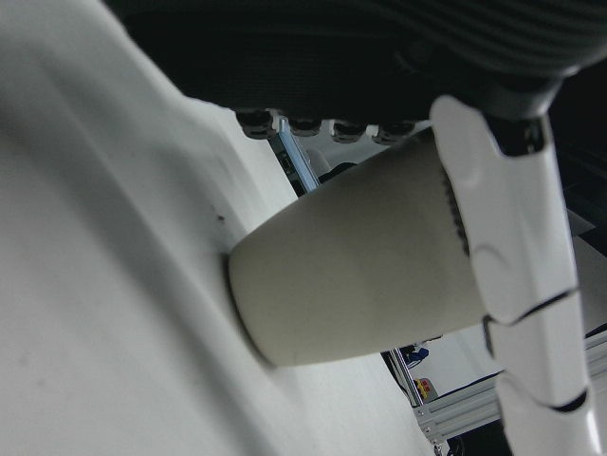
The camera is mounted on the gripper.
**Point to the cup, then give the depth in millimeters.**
column 360, row 261, 138 mm

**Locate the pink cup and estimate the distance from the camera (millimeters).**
no pink cup visible

